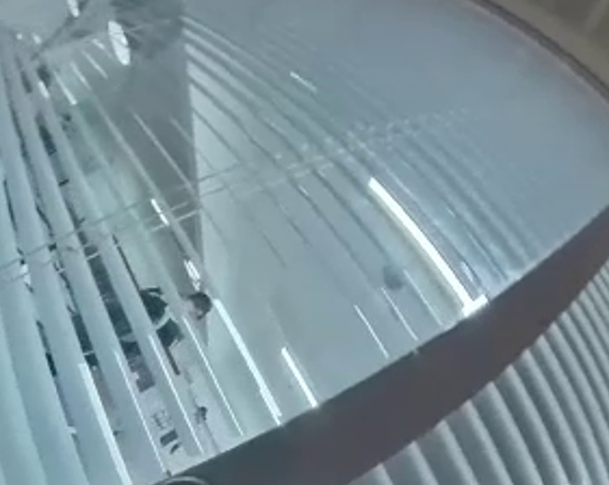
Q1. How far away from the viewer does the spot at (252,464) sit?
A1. 10.5cm.

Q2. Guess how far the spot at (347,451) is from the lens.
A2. 11.9cm.

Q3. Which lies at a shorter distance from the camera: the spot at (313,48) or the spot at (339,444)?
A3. The spot at (339,444).

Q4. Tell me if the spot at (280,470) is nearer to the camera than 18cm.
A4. Yes.

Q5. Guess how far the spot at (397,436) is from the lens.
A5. 12.8cm.

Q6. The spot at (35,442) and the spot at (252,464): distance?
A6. 10.1cm.

